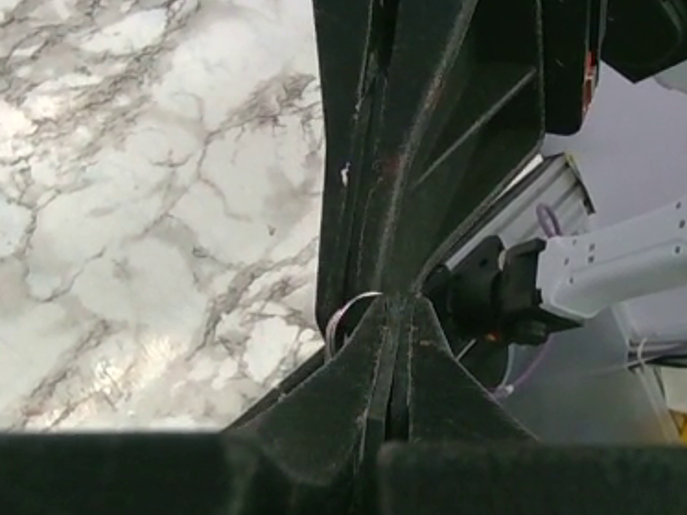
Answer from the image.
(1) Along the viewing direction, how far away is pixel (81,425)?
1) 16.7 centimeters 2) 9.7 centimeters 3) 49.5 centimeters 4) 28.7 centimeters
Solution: 3)
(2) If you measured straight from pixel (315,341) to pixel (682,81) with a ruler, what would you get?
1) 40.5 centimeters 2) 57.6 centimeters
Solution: 1)
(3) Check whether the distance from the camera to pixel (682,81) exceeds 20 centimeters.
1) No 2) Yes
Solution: 2)
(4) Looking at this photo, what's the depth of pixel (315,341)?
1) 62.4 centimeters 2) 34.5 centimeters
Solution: 1)
